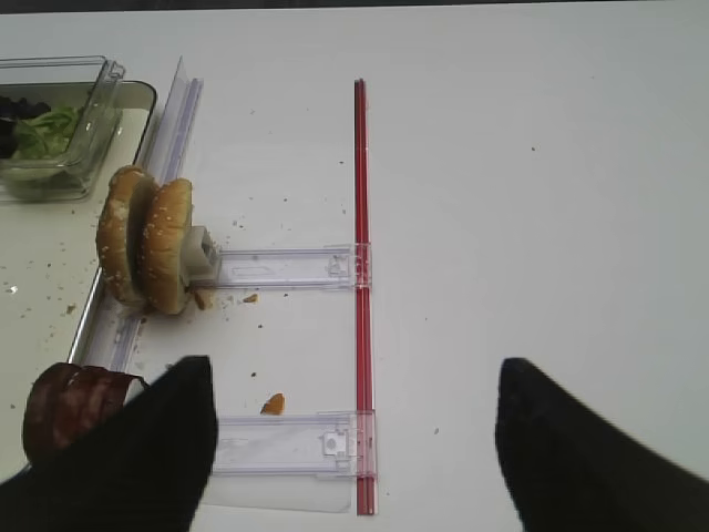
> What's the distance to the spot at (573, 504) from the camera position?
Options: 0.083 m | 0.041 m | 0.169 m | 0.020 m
0.083 m
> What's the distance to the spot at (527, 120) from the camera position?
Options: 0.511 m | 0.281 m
0.511 m
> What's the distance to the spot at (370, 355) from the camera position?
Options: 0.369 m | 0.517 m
0.369 m
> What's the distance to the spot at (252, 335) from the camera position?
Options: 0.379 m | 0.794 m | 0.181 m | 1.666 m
0.379 m
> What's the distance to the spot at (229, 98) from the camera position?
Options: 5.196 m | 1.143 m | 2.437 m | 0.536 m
0.536 m
